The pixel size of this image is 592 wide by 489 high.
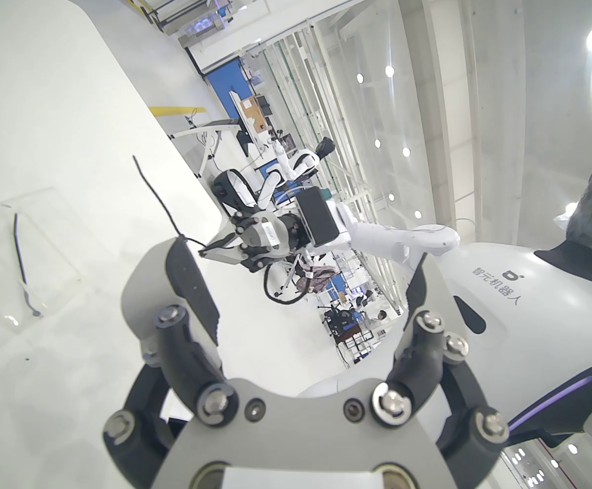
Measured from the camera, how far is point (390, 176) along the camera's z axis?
585.0 cm

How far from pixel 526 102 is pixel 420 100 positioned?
1.896 m

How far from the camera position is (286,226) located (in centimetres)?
36.5

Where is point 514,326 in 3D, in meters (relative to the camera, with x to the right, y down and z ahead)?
(0.282, 0.106, 0.277)

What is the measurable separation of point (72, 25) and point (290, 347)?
3.008 m

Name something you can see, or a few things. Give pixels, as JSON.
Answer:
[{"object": "spare tie", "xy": [19, 251]}, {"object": "clear bag", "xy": [54, 241]}]

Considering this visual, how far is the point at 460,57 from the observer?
300.2 centimetres

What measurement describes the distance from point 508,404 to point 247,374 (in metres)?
1.876

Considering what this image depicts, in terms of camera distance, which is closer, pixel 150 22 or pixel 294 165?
pixel 294 165

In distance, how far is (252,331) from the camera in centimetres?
224.5

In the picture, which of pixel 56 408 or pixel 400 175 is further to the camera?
pixel 400 175

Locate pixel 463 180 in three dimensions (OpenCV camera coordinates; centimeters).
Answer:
(296.9, -113.8, 399.3)

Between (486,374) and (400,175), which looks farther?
(400,175)

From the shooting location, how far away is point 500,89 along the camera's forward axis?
2.694 m

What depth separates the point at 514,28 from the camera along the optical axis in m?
2.126

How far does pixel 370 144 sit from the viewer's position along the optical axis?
19.156ft

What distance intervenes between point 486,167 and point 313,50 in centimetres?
428.1

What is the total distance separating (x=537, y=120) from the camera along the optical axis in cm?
237.2
